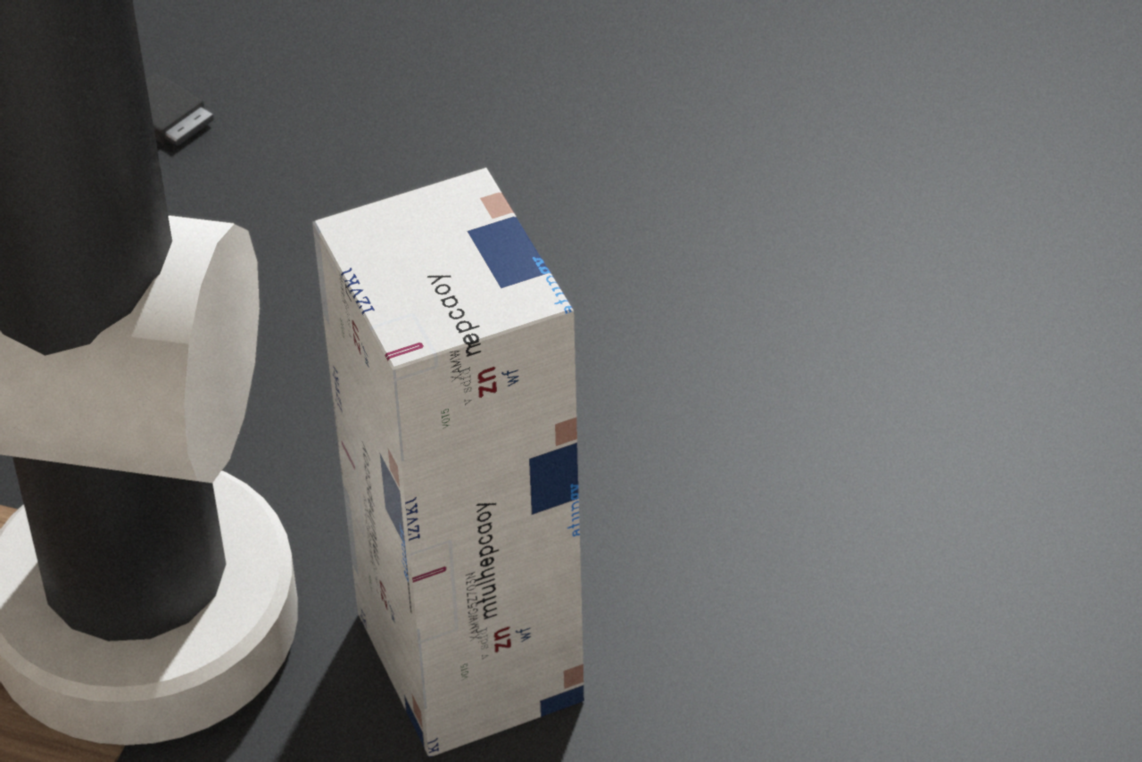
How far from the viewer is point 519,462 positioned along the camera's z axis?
101.6 cm

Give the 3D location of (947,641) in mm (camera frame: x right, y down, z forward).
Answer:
(146, 101, 1148)

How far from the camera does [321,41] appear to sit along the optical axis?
4.583 ft

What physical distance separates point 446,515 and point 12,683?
207 millimetres

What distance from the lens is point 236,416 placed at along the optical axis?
106.0 cm

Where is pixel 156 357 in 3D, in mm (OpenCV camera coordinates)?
(-139, -8, 988)

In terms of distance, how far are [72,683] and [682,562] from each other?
24.6 cm

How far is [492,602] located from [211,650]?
116 millimetres

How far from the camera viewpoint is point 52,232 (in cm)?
95.2

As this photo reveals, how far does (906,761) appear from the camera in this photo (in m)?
1.110

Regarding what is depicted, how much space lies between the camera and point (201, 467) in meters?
1.021

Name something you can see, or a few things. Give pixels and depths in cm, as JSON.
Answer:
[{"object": "plug", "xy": [175, 111], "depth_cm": 135.1}]

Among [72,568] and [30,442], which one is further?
[72,568]

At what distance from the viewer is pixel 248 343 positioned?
1.064 metres

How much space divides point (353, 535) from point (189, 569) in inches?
2.51

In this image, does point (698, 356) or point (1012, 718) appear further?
point (698, 356)

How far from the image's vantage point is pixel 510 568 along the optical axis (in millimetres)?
1055

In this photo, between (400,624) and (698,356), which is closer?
(400,624)
